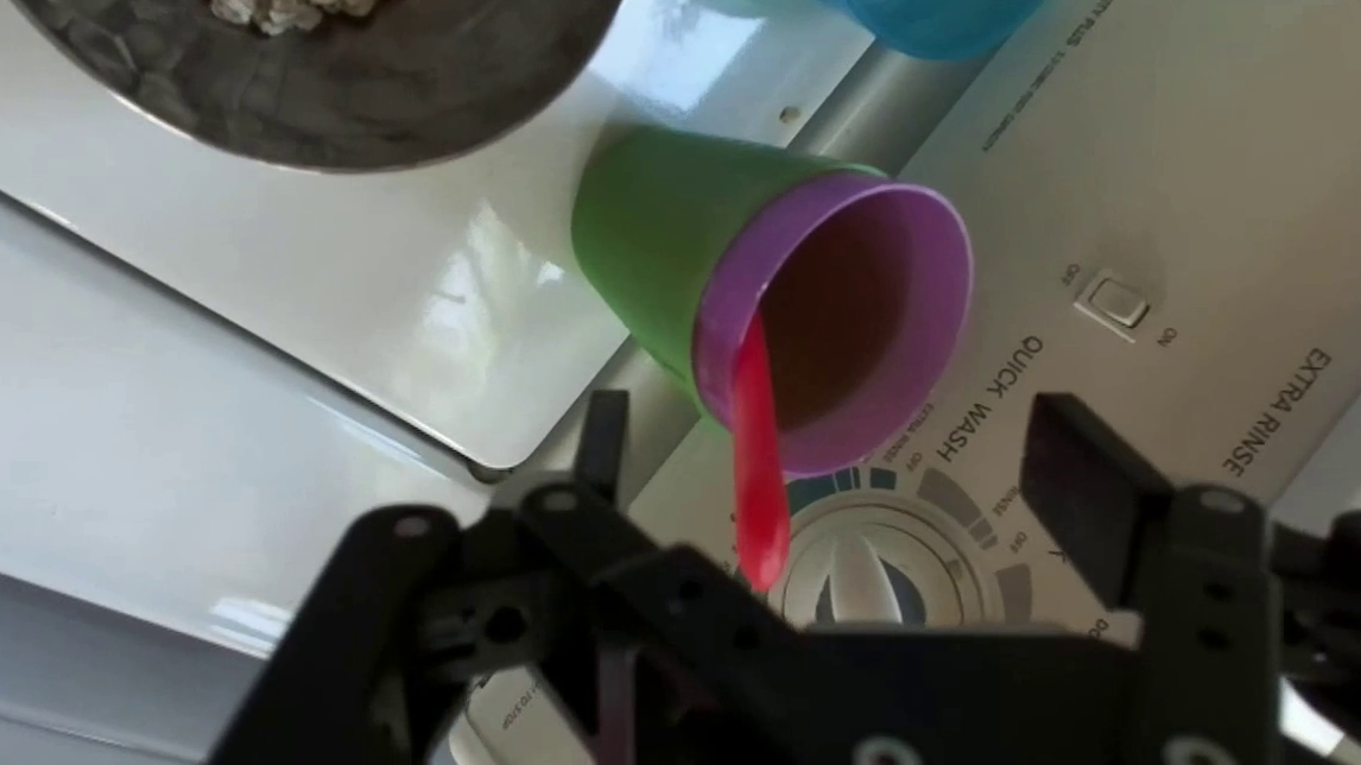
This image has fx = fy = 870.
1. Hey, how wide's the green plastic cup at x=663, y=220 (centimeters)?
~6.4 cm
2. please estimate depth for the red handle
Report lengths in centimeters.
~15.1 cm
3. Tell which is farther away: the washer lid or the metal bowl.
the washer lid
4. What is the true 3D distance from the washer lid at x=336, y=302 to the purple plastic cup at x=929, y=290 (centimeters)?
~16.4 cm
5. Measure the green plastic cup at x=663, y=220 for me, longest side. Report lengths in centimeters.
~12.2 cm
